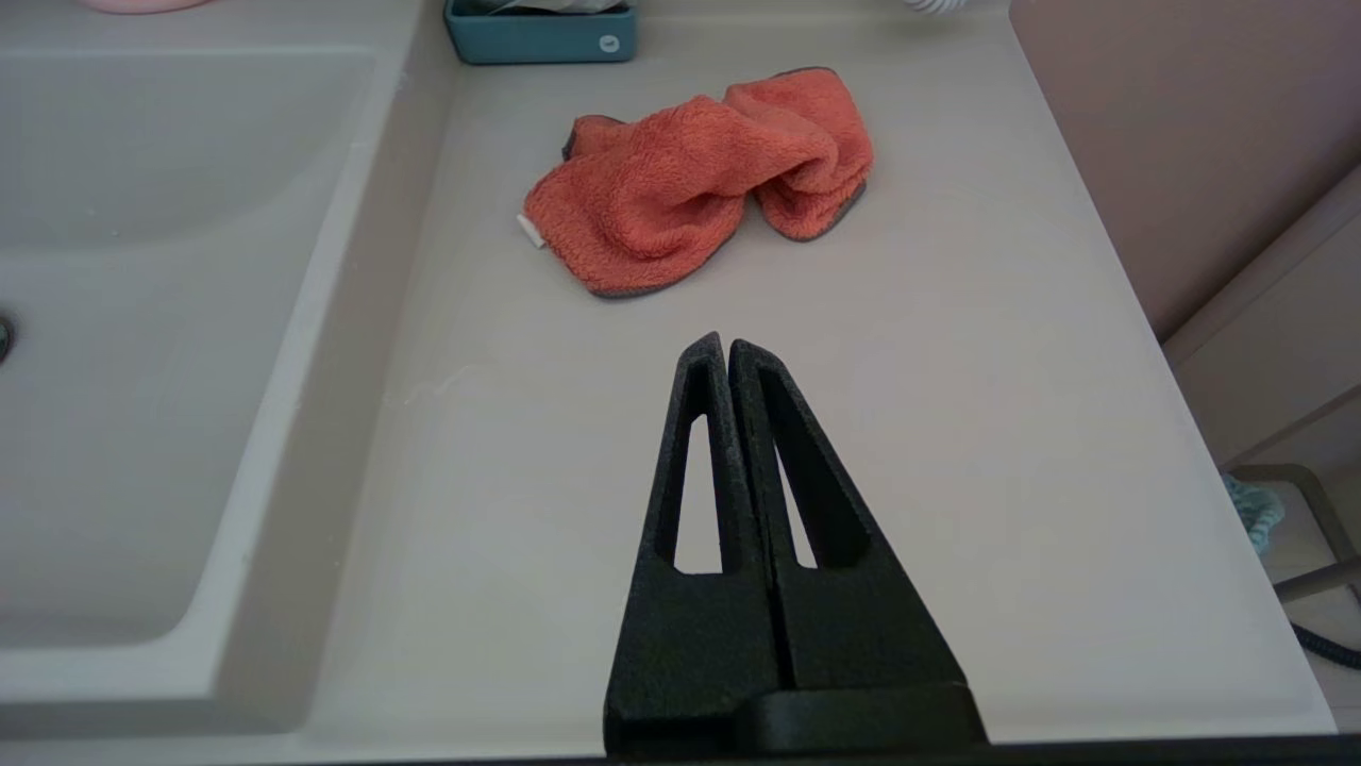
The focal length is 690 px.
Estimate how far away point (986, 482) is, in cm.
30.1
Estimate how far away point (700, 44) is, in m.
0.429
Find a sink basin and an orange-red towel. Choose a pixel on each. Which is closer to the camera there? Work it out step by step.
Sink basin: at (215, 182), depth ~ 39.6 cm
Orange-red towel: at (635, 209), depth ~ 32.6 cm
Depths: 32.6 < 39.6
Answer: orange-red towel
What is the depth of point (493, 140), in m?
0.394
